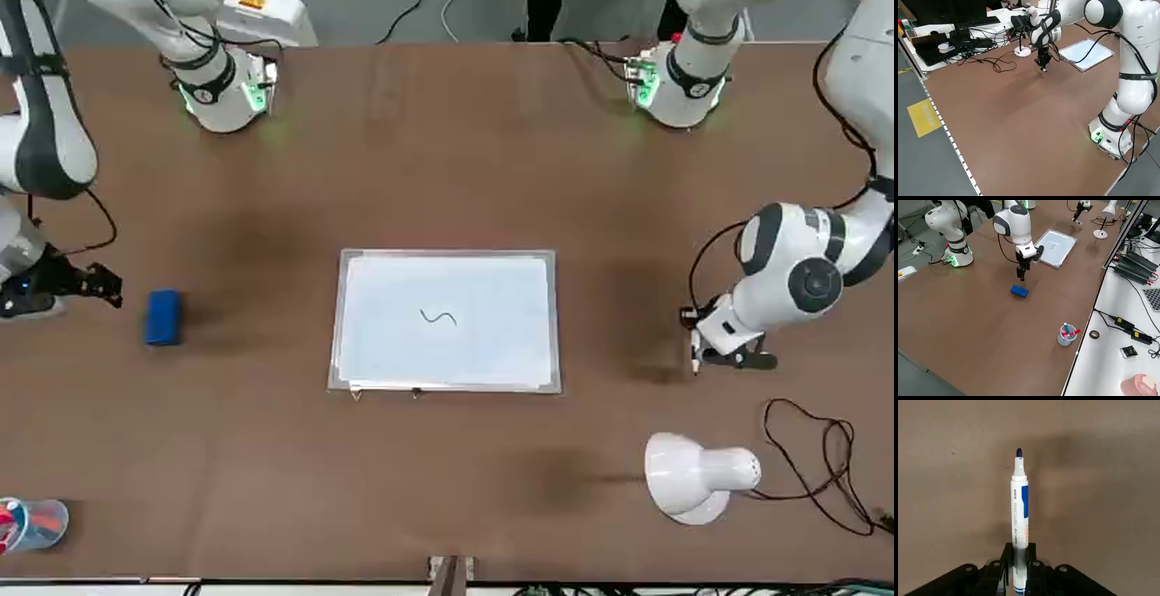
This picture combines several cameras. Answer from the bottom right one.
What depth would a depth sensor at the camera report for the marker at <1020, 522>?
0.13 meters
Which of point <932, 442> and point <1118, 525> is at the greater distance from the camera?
point <1118, 525>
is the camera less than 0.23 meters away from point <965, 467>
yes
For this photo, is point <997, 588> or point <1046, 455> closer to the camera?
point <997, 588>
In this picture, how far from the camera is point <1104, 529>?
0.18 meters
